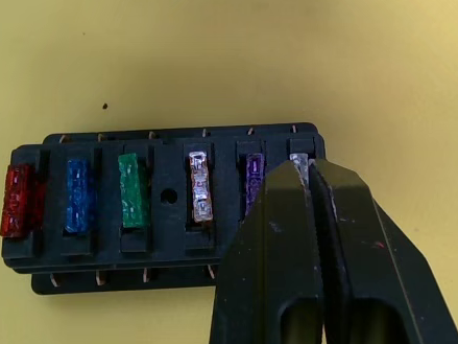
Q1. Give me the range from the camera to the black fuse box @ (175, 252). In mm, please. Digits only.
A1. 120

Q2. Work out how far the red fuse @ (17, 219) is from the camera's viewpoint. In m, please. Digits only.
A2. 0.118

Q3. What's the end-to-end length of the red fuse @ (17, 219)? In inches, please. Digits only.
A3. 0.8

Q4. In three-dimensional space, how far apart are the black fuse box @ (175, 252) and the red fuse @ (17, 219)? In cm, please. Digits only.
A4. 4.7

